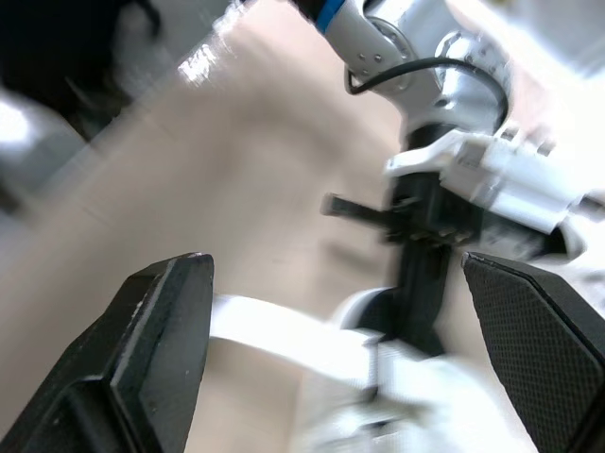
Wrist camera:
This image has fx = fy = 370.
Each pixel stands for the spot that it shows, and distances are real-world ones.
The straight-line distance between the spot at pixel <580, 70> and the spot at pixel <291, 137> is 67 centimeters.
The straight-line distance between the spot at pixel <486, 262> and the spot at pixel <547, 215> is 8 centimeters.
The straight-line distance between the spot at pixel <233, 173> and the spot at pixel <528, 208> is 17 centimeters.
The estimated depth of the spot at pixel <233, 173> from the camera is 24 centimeters.
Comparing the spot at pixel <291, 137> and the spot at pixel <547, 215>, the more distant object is the spot at pixel <291, 137>.
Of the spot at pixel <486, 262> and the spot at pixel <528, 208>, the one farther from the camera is the spot at pixel <528, 208>.
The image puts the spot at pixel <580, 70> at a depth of 66 centimeters.
